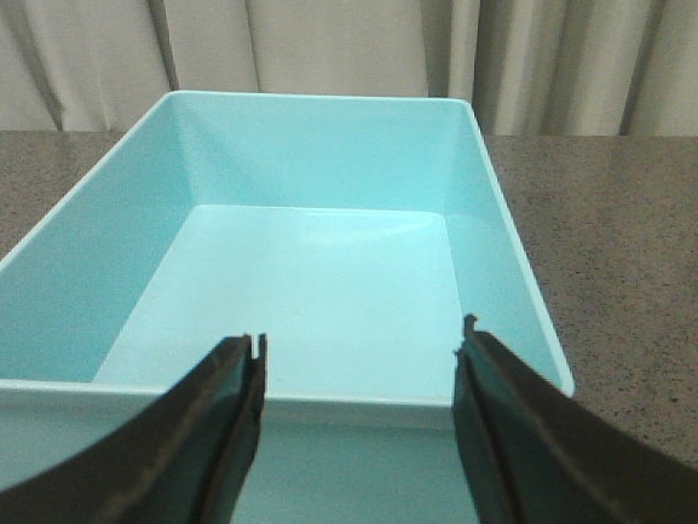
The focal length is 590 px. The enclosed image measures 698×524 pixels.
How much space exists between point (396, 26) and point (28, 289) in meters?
0.448

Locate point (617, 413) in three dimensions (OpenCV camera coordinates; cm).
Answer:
(14.7, 8.3, 33.2)

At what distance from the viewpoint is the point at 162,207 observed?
0.445 meters

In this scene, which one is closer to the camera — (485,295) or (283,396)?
(283,396)

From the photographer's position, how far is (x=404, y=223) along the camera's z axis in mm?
493

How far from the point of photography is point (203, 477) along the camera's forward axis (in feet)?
0.283

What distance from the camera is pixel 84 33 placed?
60.1 cm

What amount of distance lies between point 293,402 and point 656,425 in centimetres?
22.3

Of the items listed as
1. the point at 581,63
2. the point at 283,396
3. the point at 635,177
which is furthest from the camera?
the point at 581,63

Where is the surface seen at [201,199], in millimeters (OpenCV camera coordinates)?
(-127, -54, 511)

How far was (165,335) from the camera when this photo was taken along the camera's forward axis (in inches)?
14.92

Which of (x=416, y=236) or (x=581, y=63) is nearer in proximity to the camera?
(x=416, y=236)

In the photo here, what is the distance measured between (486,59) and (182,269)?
0.415 m

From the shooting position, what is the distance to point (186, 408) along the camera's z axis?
85mm

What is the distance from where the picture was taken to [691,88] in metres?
0.649

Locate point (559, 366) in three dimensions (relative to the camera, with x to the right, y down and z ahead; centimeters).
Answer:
(7.6, 3.7, 21.7)

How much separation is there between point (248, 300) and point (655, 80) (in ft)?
1.750

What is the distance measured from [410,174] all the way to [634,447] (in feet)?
1.396

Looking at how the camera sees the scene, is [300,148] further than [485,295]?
Yes

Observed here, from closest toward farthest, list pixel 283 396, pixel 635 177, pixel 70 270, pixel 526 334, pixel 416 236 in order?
pixel 283 396
pixel 526 334
pixel 70 270
pixel 416 236
pixel 635 177

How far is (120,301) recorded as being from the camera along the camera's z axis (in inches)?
14.98

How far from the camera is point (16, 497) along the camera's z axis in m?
0.065

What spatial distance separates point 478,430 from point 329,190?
0.411m
